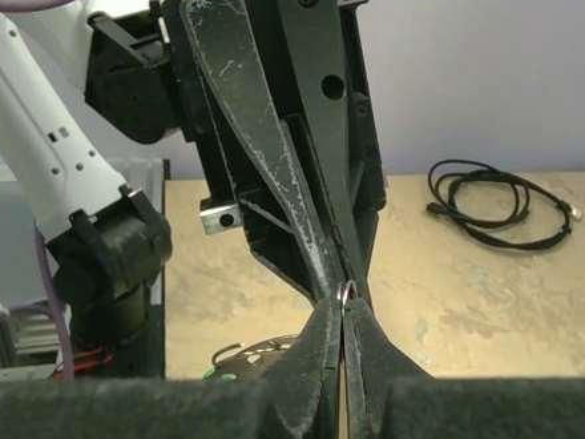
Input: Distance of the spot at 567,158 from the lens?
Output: about 91.4 cm
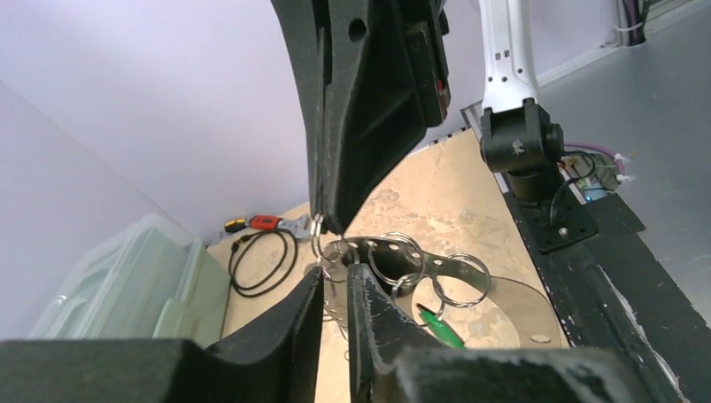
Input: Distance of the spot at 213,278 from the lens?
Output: about 72.6 cm
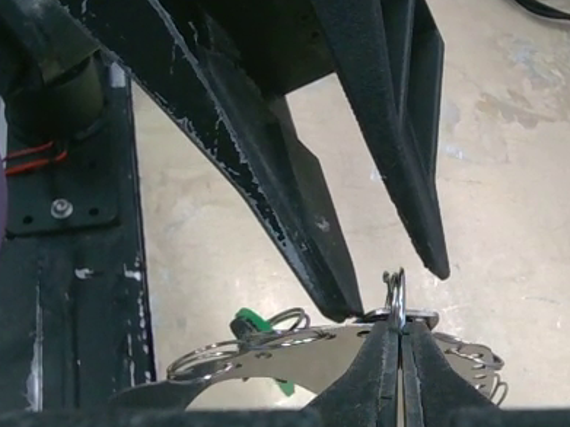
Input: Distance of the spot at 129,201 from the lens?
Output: about 47.8 cm
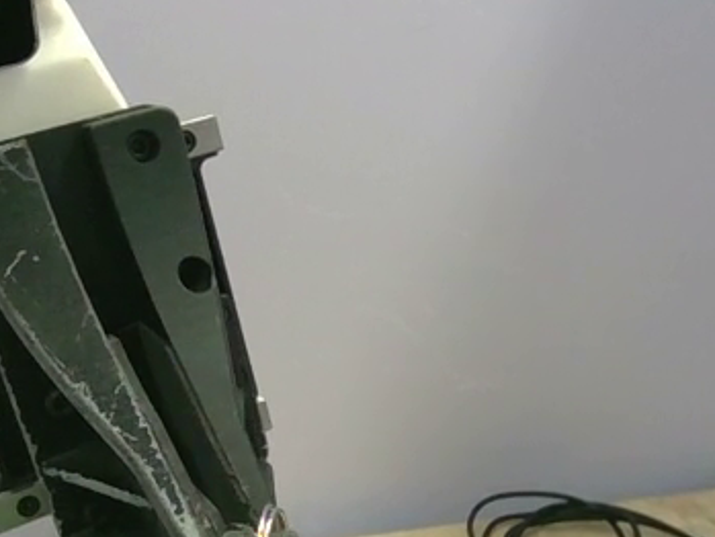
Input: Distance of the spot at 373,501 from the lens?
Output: about 81.4 cm
